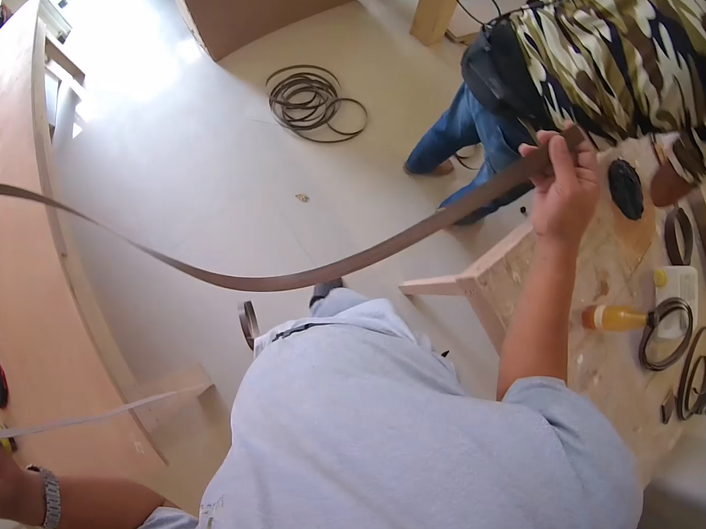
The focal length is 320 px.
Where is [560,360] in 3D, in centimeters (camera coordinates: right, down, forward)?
(26.3, 12.2, 33.4)

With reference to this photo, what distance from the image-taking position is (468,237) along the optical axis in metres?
1.403

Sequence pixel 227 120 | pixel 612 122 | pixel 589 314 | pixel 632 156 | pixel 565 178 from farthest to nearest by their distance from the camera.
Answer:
1. pixel 227 120
2. pixel 632 156
3. pixel 589 314
4. pixel 612 122
5. pixel 565 178

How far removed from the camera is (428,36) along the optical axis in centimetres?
147.5

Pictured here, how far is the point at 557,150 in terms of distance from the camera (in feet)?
0.907

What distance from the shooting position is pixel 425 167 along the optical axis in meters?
1.241

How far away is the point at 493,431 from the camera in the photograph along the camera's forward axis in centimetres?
20.3

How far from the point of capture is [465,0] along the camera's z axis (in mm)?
1222

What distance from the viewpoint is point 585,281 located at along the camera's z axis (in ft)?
2.032

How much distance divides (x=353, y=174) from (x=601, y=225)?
39.92 inches

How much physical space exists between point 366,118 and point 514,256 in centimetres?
110.3

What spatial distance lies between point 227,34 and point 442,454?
1798 mm

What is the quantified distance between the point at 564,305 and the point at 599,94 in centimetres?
39.1

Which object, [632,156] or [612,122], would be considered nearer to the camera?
[612,122]

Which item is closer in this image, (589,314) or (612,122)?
(612,122)

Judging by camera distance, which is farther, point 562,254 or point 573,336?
point 573,336

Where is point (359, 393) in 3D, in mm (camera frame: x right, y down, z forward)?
(7, 117, 276)

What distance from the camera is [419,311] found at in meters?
1.394

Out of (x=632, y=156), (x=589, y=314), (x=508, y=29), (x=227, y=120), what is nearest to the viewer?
(x=508, y=29)

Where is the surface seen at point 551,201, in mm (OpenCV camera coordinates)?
(208, -64, 286)

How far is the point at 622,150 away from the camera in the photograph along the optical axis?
669 millimetres

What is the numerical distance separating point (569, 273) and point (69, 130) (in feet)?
8.418

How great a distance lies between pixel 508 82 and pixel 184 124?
1.453 m
